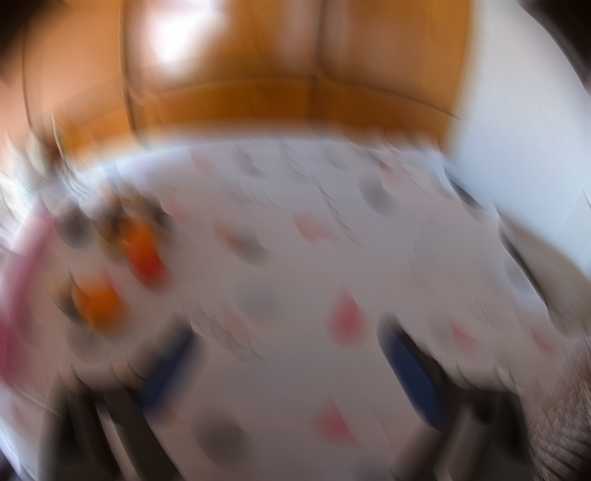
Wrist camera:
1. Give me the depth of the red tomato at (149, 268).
roughly 17.0 cm
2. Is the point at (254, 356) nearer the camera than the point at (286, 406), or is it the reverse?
the point at (286, 406)
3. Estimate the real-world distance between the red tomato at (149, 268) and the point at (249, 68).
roughly 39.9 cm
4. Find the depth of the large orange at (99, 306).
roughly 12.4 cm
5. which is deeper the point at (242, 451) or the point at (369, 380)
the point at (369, 380)
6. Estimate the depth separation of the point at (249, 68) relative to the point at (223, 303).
roughly 14.1 cm
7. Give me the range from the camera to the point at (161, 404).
roughly 6.2 cm
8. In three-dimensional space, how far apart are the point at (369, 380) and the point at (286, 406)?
roughly 5.9 cm
